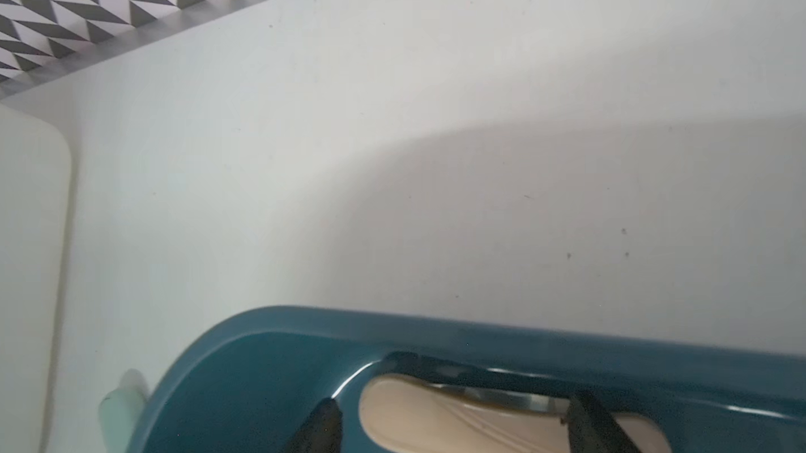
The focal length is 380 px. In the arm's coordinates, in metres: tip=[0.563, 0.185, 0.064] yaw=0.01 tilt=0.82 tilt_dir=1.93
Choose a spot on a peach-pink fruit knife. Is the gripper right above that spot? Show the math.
Peach-pink fruit knife: pixel (478, 430)
Going straight down, the gripper lands at: (455, 403)
Offset right in the image ≈ 0.007 m
Offset up in the image ≈ -0.006 m
Image right, in the arm's axes = (cos(yaw), sin(yaw)) = (cos(0.01), sin(0.01)) = (1.000, 0.010)
Image up, in the arm's axes = (-sin(yaw), cos(yaw)) = (-0.010, 1.000)
Move = offset right × image right + offset up × image up = 0.007 × (1.000, 0.010) + (-0.006) × (-0.010, 1.000) = (0.007, -0.006) m
Goal = tip + move = (0.563, 0.185) + (0.007, -0.006) = (0.570, 0.179) m
Length of the move = √(0.007² + (-0.006)²) = 0.009 m
Lined up (within 0.02 m)? 0.009 < 0.02, so yes
